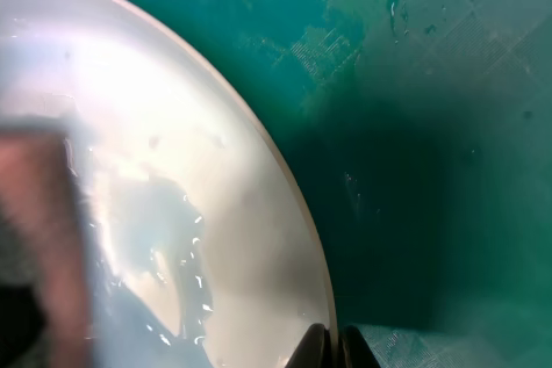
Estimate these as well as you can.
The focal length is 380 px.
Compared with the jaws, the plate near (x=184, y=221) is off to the left.
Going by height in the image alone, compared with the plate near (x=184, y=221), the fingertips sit lower.
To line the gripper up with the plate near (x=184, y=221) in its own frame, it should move 0.045 m left and 0.020 m up.
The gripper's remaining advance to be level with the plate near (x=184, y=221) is 0.030 m.
